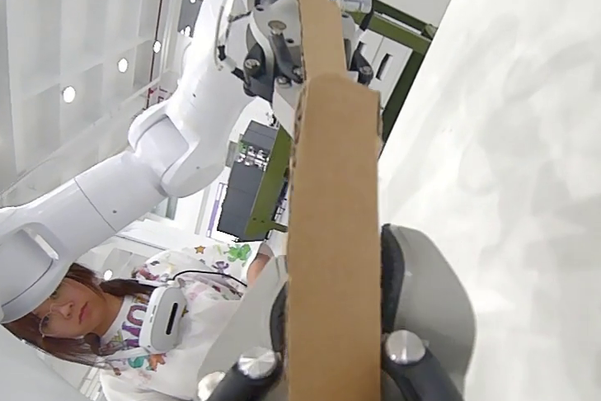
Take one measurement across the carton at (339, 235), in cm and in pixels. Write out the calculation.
Actual size ≈ 2.1 cm
Edge pixels: (288, 235), (378, 235)
Size in the image = 378 - 288 = 90 px
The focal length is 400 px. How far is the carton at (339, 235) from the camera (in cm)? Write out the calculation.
Distance from the camera = focal length · actual size / size in the image = 400 · 2.1 / 90 = 9.3 cm
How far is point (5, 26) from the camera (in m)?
3.687
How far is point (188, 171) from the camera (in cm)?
49.8
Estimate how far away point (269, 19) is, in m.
0.259
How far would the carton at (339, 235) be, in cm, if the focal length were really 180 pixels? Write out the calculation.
Distance from the camera = focal length · actual size / size in the image = 180 · 2.1 / 90 = 4.2 cm
